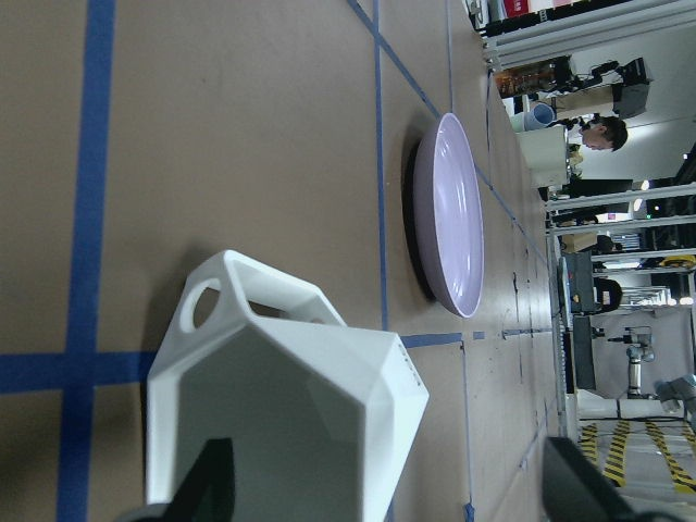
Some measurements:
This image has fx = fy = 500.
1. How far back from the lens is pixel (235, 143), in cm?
22.1 cm
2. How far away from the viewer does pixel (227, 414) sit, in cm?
15.5 cm
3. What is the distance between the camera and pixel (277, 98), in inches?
10.1 in
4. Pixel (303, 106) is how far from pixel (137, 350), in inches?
6.7 in
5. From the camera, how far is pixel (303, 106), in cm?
28.0 cm
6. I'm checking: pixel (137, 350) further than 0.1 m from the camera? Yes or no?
yes
